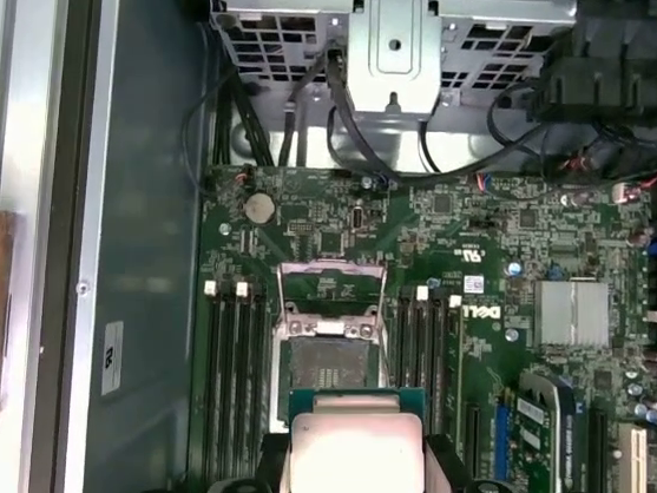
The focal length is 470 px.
- Depth of the spot at (580, 32) from the viewer in millimeters?
- 246mm
- Tell me whether the spot at (639, 458) is closer to the camera than the spot at (513, 103). True or false?
- True
- Could you work out the distance between the spot at (580, 32) and the spot at (466, 73) in millimeters?
- 75mm
- The spot at (536, 60) closer than 200mm to the lens? True or false?
- False
- Estimate the real-world distance between the spot at (639, 458) and the spot at (13, 11). Use millimeters.
- 540mm
- Between the spot at (333, 31) and the spot at (466, 73), which is further from where the shot was taken?
- The spot at (466, 73)
- How far off is the spot at (13, 11) from whoever took this picture in millimeters?
- 356mm
- Give the 3D distance separating the spot at (513, 103) and the spot at (536, 60). Use millimeters.
- 55mm
